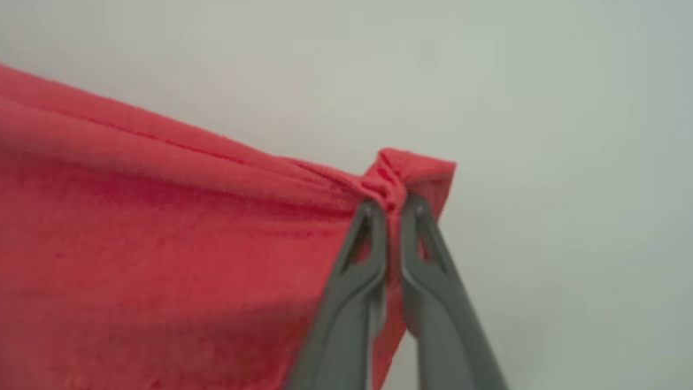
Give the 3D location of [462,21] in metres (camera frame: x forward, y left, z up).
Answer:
(0.188, -0.052, 0.079)

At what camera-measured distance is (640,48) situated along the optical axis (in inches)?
7.34

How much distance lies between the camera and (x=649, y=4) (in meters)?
0.179

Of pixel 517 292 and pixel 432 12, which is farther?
pixel 517 292

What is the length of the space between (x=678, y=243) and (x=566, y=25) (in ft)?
0.459

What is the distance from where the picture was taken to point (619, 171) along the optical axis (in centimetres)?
20.8

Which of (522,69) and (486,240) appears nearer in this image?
(522,69)

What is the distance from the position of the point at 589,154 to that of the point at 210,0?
19.5 cm

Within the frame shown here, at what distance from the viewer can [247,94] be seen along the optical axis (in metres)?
0.206

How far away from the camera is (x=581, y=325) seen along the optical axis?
244 millimetres

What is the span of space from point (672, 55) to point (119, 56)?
25.8cm

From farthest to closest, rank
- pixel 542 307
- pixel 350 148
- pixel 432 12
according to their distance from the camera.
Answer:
pixel 542 307
pixel 350 148
pixel 432 12

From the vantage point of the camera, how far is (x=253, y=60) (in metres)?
0.200

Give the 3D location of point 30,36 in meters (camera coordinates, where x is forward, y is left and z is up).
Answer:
(0.202, 0.142, 0.072)

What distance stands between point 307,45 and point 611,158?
16.1 centimetres

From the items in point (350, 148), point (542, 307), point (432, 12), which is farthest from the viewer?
point (542, 307)

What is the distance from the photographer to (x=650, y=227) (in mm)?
219

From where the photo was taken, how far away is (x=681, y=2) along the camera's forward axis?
0.583ft

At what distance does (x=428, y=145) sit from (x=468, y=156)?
21 millimetres

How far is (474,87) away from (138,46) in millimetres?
155

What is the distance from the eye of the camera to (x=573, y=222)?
0.220m

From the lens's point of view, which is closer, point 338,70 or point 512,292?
point 338,70

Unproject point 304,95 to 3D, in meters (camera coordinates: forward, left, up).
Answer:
(0.204, 0.020, 0.047)
